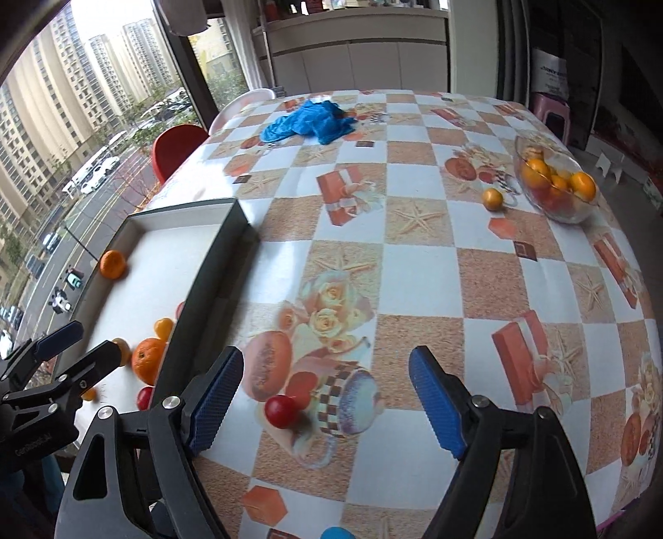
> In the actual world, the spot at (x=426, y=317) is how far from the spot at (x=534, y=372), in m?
0.097 meters
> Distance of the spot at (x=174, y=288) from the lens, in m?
0.227 meters
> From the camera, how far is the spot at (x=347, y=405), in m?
0.149 meters
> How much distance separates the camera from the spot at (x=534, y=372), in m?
0.129 meters
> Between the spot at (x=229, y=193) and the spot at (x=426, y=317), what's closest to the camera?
the spot at (x=426, y=317)
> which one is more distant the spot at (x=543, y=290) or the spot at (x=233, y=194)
the spot at (x=233, y=194)
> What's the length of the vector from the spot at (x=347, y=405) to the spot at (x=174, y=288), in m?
0.198 meters
